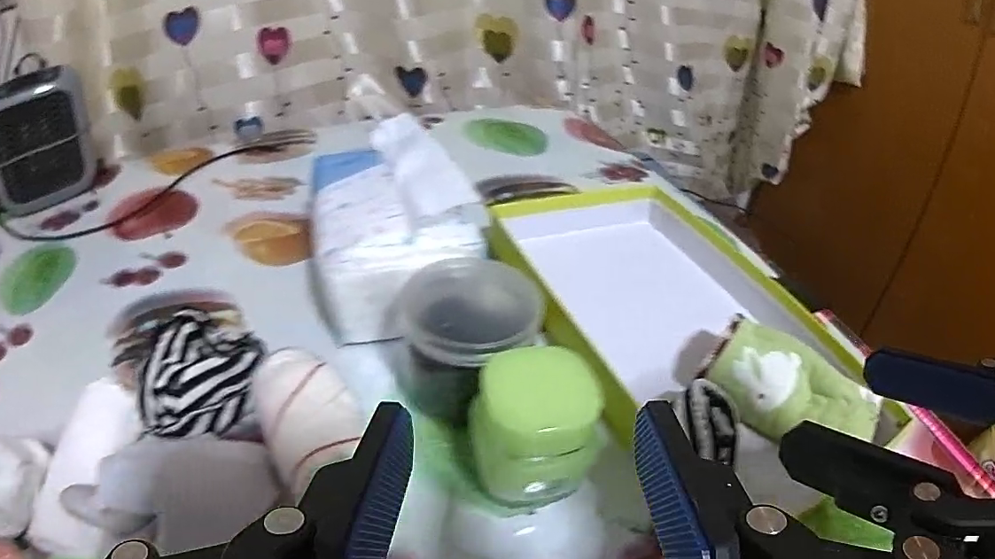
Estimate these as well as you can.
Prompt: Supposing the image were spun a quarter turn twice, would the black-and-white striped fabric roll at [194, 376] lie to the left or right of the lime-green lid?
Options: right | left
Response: right

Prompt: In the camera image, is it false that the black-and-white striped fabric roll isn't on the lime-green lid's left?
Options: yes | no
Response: yes

